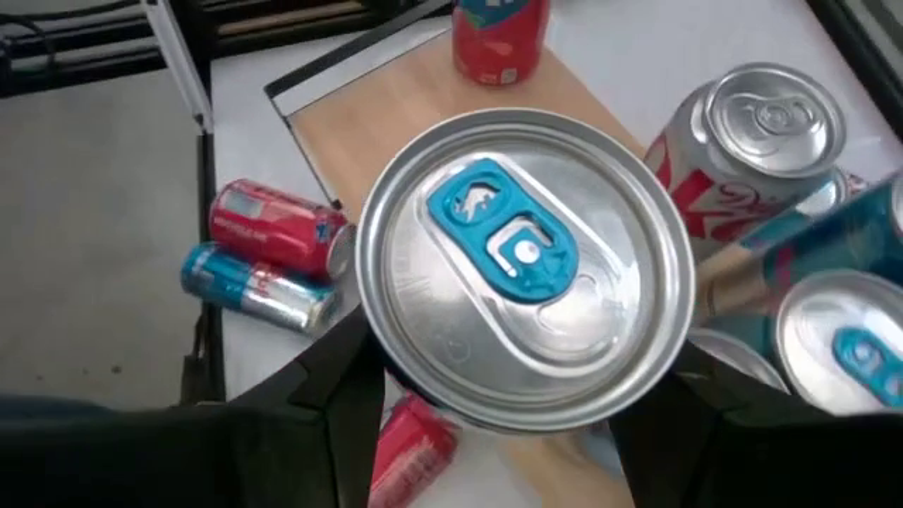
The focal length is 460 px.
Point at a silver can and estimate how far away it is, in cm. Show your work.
Position in the image: (525, 256)
Edge pixels: (441, 124), (607, 415)
Span in pixels = √((607 − 441)² + (415 − 124)²) = 335 px
True span ≈ 5.1 cm
Depth = focal length × true span / span in pixels = 460 × 5.1 / 335 = 7.0 cm
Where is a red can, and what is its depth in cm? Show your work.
Position in the image: (280, 230)
Edge pixels: (270, 263), (293, 196)
Span in pixels = √((293 − 270)² + (263 − 196)²) = 71 px
True span ≈ 6.2 cm
Depth = focal length × true span / span in pixels = 460 × 6.2 / 71 = 40.2 cm
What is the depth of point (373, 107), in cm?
33.3
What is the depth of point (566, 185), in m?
0.08
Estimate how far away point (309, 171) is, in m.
0.49
